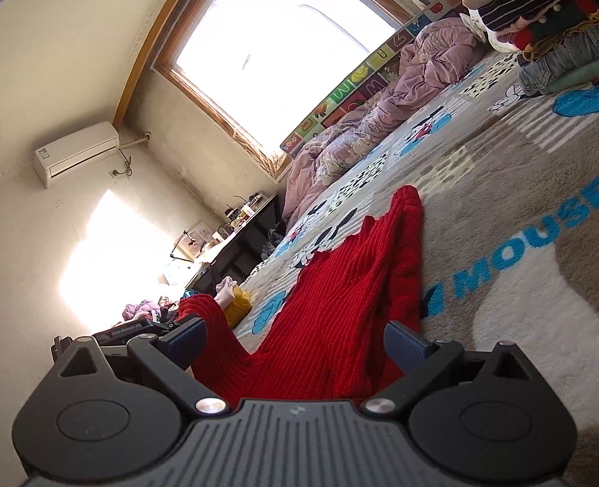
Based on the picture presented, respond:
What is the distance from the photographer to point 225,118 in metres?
2.072

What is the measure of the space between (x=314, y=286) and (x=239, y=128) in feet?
6.541

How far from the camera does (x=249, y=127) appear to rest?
2074 millimetres

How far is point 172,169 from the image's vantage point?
8.316 ft

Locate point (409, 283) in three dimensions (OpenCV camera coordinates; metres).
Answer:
(0.091, 0.033, 0.227)

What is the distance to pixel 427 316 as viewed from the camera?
20.0 centimetres

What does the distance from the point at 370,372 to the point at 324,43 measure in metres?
1.961

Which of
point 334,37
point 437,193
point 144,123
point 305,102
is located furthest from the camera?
point 144,123

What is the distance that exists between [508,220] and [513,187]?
50mm

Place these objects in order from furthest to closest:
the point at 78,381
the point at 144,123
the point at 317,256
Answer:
the point at 144,123 → the point at 317,256 → the point at 78,381

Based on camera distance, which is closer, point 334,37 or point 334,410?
point 334,410

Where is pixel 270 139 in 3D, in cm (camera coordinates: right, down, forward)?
(-21.8, -78.2, 207.1)

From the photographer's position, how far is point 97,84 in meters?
1.699

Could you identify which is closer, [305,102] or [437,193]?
[437,193]

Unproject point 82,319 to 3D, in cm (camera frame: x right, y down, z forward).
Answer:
(-139.7, 47.7, 143.1)

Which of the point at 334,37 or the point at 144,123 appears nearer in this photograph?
the point at 334,37

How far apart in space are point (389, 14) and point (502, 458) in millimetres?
2037

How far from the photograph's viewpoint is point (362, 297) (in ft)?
0.724

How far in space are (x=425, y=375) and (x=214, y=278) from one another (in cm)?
166.2

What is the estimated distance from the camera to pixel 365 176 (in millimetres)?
926

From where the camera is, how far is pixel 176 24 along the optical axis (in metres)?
1.719

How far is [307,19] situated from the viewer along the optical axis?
1.490 metres

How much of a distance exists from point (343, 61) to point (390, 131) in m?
0.684
